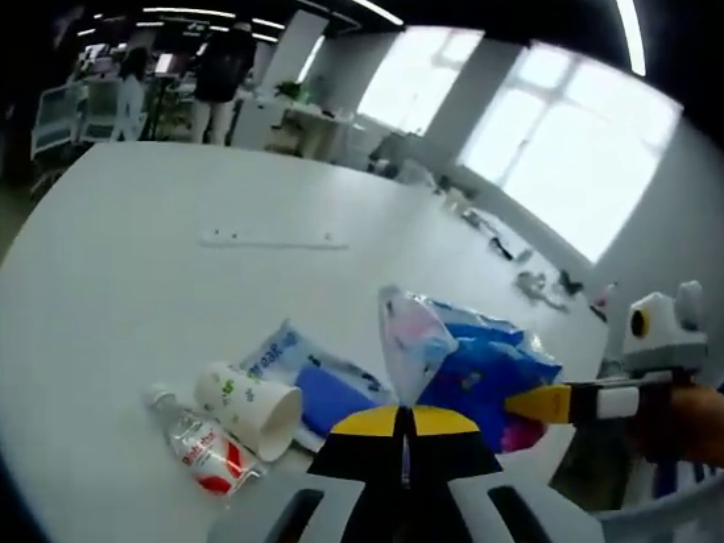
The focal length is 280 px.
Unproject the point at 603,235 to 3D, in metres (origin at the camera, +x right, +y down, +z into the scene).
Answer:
(1.923, -0.335, 1.619)

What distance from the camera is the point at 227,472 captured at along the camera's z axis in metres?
0.14

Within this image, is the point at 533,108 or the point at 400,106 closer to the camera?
the point at 533,108

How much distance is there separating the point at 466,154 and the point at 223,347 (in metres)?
2.91

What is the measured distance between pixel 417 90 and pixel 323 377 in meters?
3.80

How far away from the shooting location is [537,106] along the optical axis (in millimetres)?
1926

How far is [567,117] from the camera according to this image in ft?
5.64

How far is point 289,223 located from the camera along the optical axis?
1.876 ft

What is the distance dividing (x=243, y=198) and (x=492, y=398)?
0.61 m

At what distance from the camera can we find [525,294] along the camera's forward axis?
82.8 centimetres

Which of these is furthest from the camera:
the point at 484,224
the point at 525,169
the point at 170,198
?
the point at 525,169

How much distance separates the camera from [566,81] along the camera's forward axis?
163.3 cm

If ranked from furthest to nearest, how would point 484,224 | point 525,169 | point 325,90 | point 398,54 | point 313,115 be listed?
point 325,90, point 398,54, point 313,115, point 525,169, point 484,224

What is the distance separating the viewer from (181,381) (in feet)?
0.75

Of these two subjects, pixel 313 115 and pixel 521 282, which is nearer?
pixel 521 282

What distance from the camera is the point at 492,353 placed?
15.8 centimetres

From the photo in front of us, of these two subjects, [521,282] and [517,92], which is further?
[517,92]

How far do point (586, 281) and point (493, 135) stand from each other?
5.426 ft

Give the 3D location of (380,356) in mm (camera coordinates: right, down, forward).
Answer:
(24, 117, 374)

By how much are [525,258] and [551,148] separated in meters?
1.55

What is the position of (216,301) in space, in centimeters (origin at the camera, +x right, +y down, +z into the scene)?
(-19.3, 3.6, 33.4)

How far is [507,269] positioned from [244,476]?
40.98 inches

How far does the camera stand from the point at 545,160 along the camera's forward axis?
6.432ft
